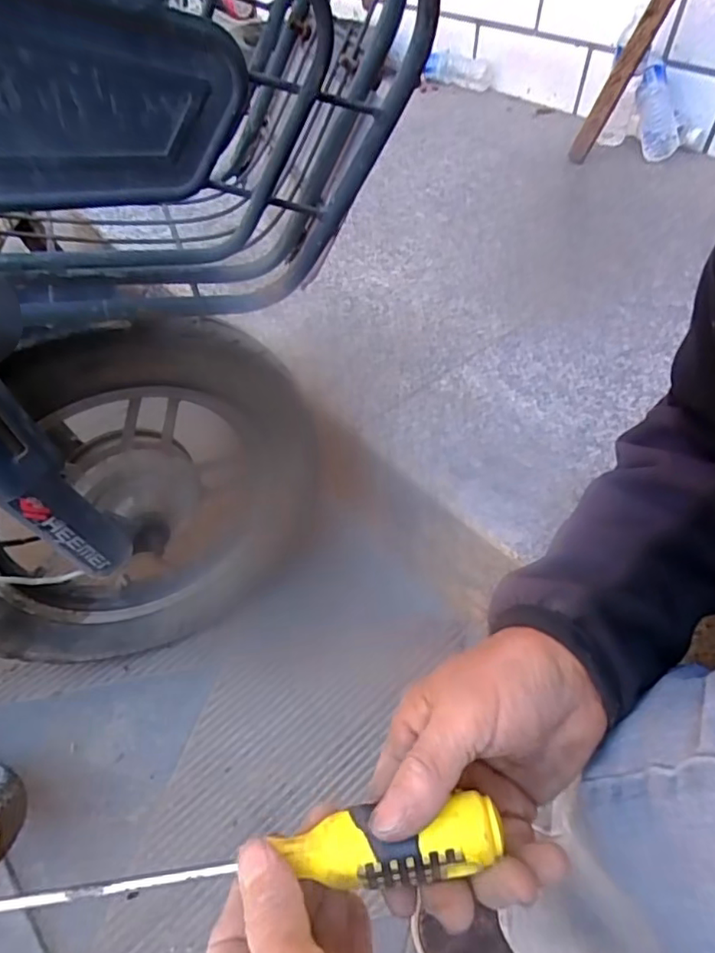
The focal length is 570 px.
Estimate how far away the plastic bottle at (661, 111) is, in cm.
109.8
